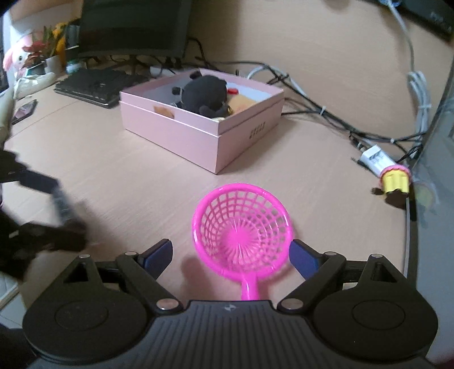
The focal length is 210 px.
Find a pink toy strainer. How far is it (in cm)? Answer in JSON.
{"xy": [241, 227], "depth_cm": 19.7}
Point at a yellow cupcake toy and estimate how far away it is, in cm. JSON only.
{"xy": [395, 178], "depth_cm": 24.0}
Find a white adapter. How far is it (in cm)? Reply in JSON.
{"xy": [374, 158], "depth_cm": 30.8}
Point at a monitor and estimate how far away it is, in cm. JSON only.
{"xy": [133, 25], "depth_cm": 41.3}
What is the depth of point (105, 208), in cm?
20.6
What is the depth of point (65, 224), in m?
0.119
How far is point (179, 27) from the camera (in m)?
0.357
